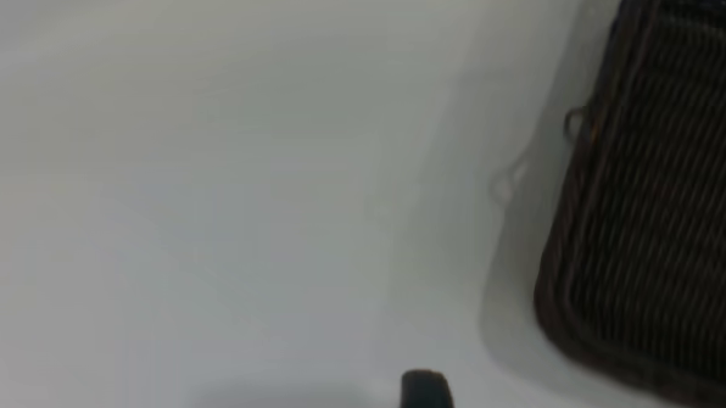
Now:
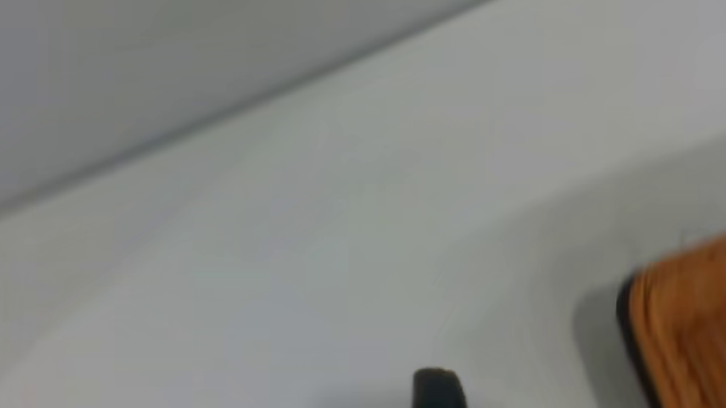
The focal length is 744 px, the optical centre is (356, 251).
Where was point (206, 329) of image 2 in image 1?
[133, 108]
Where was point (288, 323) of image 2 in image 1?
[236, 129]
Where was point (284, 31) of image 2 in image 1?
out of view
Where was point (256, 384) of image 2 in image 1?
[176, 189]
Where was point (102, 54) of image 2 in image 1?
out of view
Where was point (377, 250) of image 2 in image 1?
[369, 75]
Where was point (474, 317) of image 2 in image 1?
[462, 184]
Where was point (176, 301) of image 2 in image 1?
[104, 64]
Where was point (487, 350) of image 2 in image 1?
[467, 225]
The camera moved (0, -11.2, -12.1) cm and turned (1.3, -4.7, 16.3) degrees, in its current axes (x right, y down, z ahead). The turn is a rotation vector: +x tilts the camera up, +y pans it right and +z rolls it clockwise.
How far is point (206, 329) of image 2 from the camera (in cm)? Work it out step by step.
Same point in image 1: (133, 108)
Lens distortion: small
Corrected for the turn = (133, 108) rotated by (-1.3, 4.7, -16.3) degrees = (170, 186)
Shift in y = 186 − 329 = -143 px
Pixels from centre = 186 − 251 = -65 px
Depth = (focal length × move down − pixels from centre × move ahead) / shift = (744 × (-11.2) − (-65) × (-12.1)) / (-143) = (-8332.8 − 786.5) / (-143) = -9119.3 / (-143) = 63.8 cm
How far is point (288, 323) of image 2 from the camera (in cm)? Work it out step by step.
Same point in image 1: (236, 129)
Lens distortion: small
Corrected for the turn = (236, 129) rotated by (-1.3, 4.7, -16.3) degrees = (271, 177)
Shift in y = 177 − 323 = -146 px
Pixels from centre = 177 − 251 = -74 px
Depth = (focal length × move down − pixels from centre × move ahead) / shift = (744 × (-11.2) − (-74) × (-12.1)) / (-146) = (-8332.8 − 895.4) / (-146) = -9228.2 / (-146) = 63.2 cm
